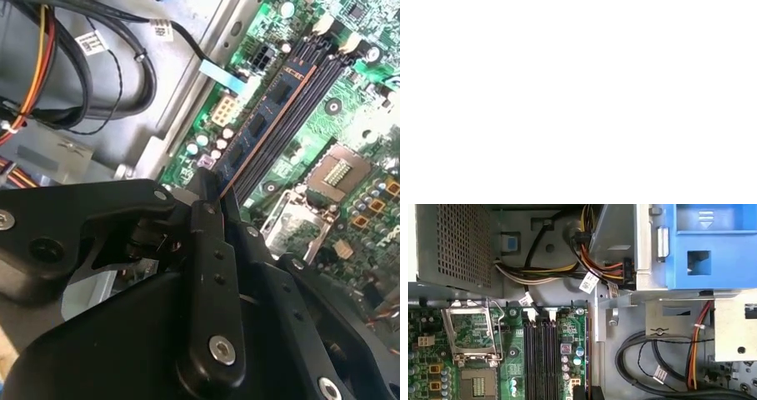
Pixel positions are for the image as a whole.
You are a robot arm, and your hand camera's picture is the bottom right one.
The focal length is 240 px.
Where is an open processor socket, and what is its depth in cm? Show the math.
Position in the image: (474, 383)
Endpoints: (460, 388), (497, 387)
Span in the image = √((497 - 460)² + (388 - 387)²) = 37 px
True span ≈ 4.0 cm
Distance from the camera = focal length · true span / span in the image = 240 · 4.0 / 37 = 25.9 cm
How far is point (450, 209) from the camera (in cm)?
14.7
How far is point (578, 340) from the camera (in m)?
0.259
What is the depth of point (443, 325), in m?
0.255
